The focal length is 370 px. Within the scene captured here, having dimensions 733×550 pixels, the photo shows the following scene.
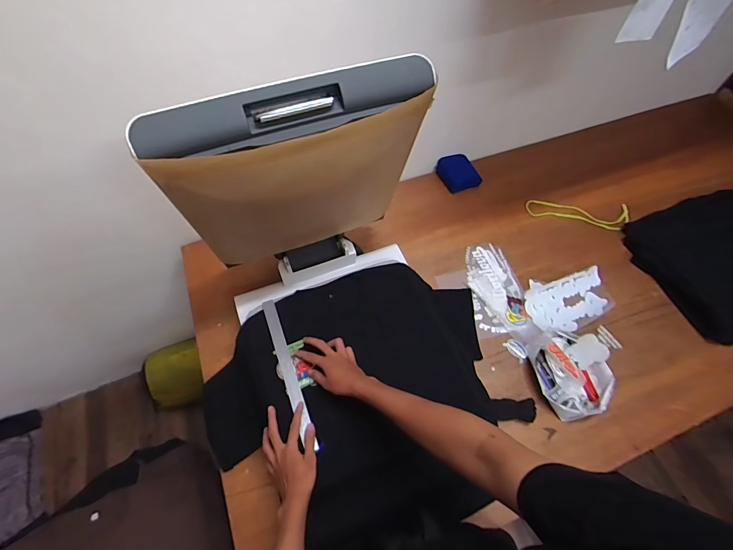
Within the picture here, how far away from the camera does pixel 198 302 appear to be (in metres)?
0.958

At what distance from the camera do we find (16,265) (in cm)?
141.0

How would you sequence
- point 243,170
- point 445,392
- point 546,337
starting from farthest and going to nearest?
point 546,337, point 445,392, point 243,170

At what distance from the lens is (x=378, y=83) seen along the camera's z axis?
1.668 feet

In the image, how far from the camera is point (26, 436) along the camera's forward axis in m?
1.472

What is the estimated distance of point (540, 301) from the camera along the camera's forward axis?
0.980 metres

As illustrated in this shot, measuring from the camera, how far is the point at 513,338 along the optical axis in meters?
0.934

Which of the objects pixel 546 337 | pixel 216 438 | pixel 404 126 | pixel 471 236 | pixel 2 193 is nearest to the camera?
pixel 404 126

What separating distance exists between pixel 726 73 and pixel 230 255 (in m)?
1.834

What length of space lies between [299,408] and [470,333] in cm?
44.8

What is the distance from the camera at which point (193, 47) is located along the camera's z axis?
2.542ft

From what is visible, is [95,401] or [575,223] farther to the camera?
[95,401]

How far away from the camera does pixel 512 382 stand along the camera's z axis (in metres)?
0.875

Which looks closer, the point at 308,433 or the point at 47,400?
the point at 308,433

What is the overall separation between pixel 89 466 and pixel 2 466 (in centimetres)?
31.5

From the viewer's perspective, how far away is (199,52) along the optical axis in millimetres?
784

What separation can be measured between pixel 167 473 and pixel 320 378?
538 millimetres

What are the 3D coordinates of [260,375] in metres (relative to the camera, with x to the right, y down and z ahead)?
(-0.220, 0.208, 0.765)

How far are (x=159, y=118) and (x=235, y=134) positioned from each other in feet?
0.286

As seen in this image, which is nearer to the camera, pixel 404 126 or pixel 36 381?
pixel 404 126

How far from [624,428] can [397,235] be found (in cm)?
72.0

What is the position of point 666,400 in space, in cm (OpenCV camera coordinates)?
(68.3, 28.5, 84.1)

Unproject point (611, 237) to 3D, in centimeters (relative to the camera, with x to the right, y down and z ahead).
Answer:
(72.9, -11.1, 109.7)
